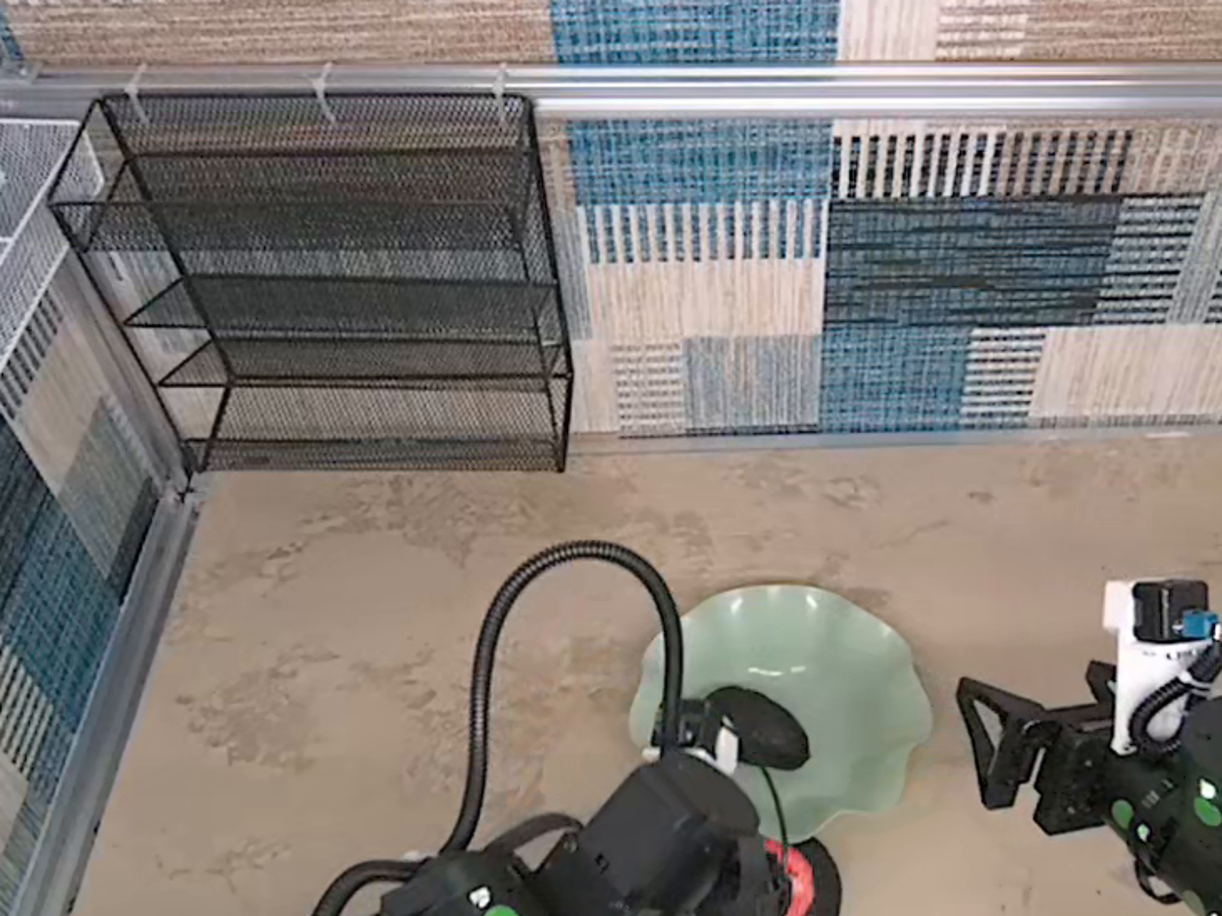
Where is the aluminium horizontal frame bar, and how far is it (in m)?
(1008, 82), 0.968 m
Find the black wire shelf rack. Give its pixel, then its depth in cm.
(311, 283), 113.0 cm
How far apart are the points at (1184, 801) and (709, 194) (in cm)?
68.1
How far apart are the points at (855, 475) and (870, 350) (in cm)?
11.9
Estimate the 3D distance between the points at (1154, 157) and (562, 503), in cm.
59.5
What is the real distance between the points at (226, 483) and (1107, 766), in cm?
89.0
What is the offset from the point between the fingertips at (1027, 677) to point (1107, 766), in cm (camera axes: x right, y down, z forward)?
2.0, 3.9, -9.7
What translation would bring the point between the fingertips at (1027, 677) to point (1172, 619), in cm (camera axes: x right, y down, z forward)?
4.5, -4.1, -12.7
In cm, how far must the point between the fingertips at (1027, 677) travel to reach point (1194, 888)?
18.2
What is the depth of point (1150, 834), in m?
0.645
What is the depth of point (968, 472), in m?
1.216
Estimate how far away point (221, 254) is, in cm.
110.8
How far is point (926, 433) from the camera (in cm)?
128.4
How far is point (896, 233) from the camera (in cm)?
110.7
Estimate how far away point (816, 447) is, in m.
1.257
